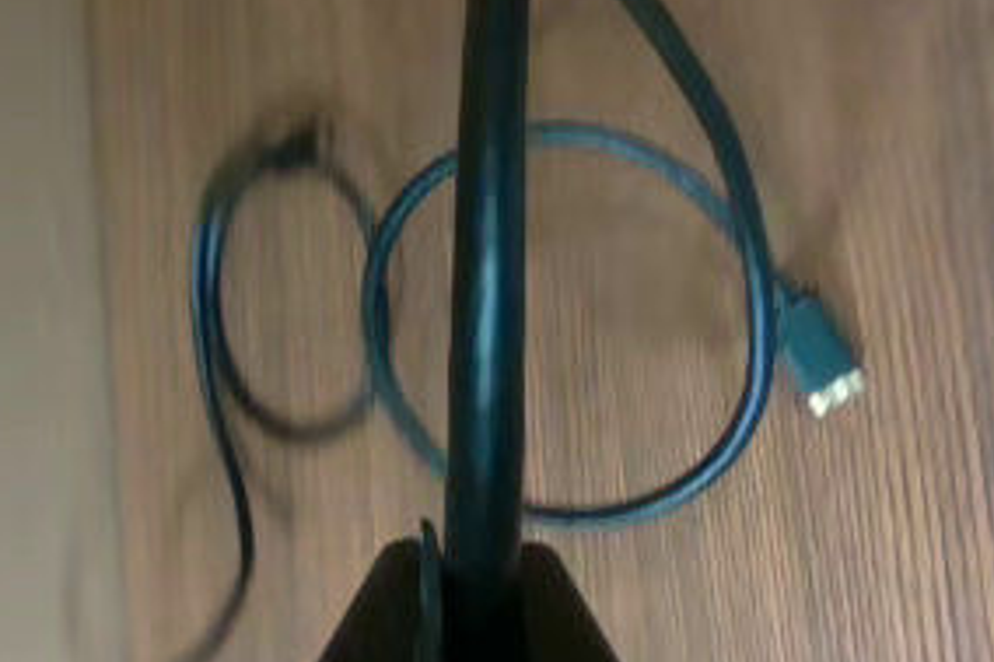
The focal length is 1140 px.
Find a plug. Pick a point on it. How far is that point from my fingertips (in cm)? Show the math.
Where the fingertips would meet: at (472, 597), depth ~ 9.5 cm
Plug: at (817, 352), depth ~ 27.6 cm
Ahead = object depth - fingertip depth = 27.6 - 9.5 = 18.1 cm
Right of the fingertips ~ 8.3 cm
Down from the fingertips ~ 0.7 cm
Total distance = sqrt(ahead**2 + right**2 + down**2) = sqrt(18.1**2 + 8.3**2 + 0.7**2) = 19.9 cm
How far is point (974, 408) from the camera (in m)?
0.252
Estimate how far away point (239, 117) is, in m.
0.456
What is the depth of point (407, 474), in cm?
38.1
